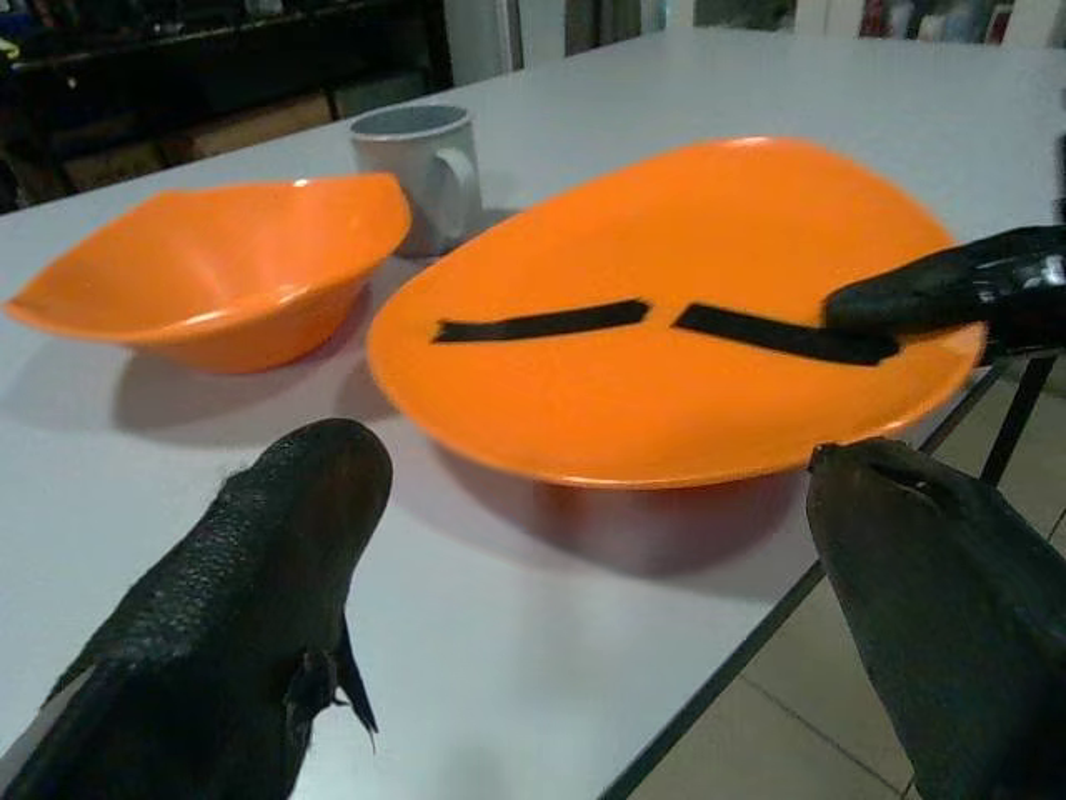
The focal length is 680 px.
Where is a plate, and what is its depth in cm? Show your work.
Location: (520, 407)
Opposite edges: (411, 418), (946, 237)
Size in pixels = √((946 - 411)² + (418 - 237)²) = 565 px
Real size ≈ 20.4 cm
Distance = focal length · real size / size in pixels = 680 · 20.4 / 565 = 24.6 cm
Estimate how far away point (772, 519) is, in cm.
22.7
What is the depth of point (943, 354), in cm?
20.4
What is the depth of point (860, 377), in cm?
21.9
